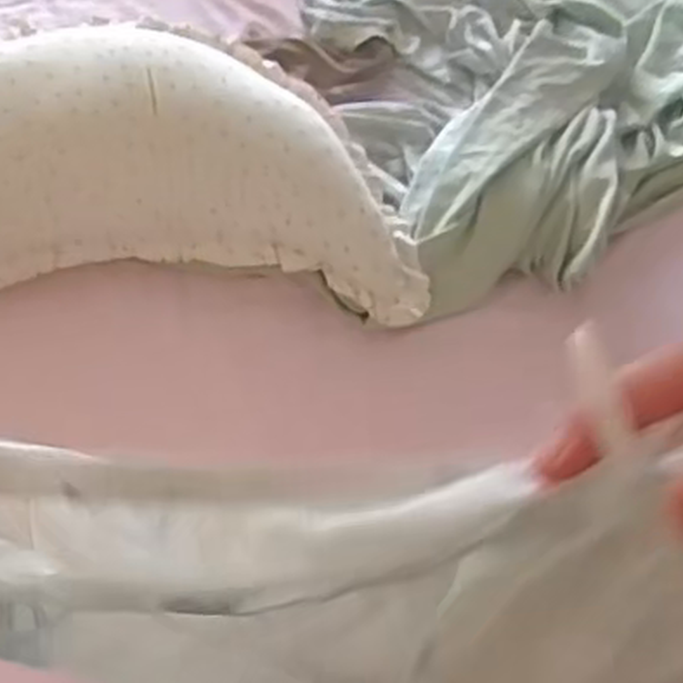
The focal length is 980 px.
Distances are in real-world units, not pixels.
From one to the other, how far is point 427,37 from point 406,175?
0.209m

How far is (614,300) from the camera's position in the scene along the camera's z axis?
1062 mm

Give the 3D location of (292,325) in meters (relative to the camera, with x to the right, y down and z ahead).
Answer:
(-0.055, -0.016, 1.048)

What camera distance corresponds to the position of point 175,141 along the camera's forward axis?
983 millimetres

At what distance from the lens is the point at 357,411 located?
1033mm

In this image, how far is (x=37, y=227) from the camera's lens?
1.003m

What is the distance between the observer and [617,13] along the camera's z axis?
126.8 cm

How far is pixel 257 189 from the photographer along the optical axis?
995 mm

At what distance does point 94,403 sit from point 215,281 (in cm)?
18.8

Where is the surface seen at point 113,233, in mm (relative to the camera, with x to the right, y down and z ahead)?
(-241, -112, 1020)

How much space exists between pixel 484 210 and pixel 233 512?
0.786 metres

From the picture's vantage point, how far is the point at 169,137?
0.981 meters

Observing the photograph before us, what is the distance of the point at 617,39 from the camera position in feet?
3.958

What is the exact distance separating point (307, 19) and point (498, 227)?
0.407 m

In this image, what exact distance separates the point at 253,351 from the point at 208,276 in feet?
0.323

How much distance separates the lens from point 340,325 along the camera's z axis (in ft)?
3.426

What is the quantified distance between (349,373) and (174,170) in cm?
27.4

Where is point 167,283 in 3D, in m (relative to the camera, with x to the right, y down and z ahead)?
(-0.194, -0.062, 1.071)
